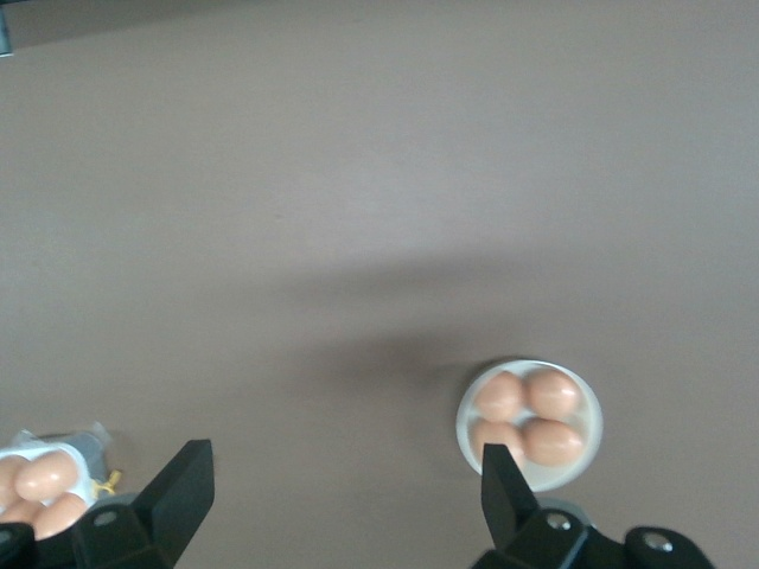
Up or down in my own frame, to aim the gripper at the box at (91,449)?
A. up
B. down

B.

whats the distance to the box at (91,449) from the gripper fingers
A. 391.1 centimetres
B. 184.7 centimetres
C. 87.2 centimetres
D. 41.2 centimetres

D.

